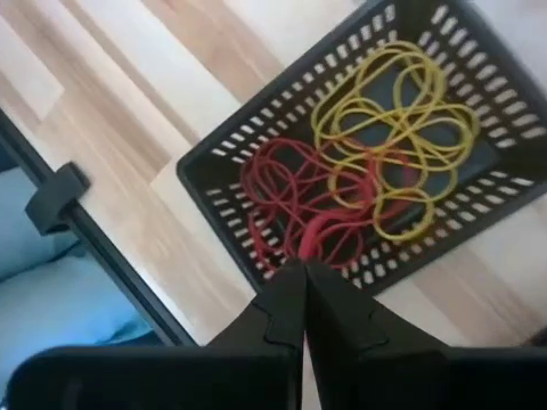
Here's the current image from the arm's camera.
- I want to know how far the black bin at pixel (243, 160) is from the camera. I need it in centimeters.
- About 23 centimetres
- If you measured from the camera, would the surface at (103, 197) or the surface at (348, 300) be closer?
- The surface at (348, 300)
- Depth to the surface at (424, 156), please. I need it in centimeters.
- About 21 centimetres
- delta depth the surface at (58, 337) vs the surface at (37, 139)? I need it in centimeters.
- About 22 centimetres
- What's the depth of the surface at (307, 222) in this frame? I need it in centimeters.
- About 23 centimetres
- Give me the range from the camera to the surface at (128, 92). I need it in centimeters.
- About 26 centimetres
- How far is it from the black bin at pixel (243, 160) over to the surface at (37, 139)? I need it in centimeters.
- About 18 centimetres
